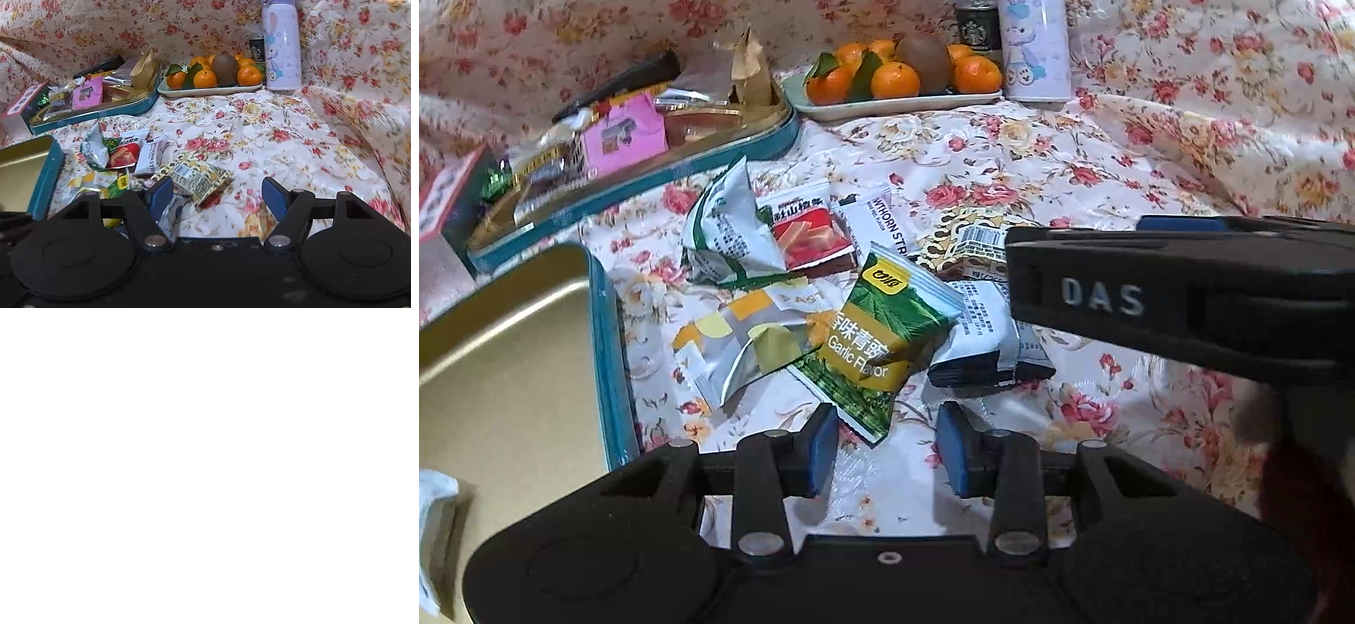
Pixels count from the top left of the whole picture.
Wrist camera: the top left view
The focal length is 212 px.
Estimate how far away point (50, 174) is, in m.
0.206
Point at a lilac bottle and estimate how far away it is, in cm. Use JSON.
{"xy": [282, 39], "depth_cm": 31.4}
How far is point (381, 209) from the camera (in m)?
0.144
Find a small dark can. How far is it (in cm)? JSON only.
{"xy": [256, 50], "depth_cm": 38.6}
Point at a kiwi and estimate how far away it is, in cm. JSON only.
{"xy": [225, 70], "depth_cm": 36.2}
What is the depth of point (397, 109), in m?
0.141
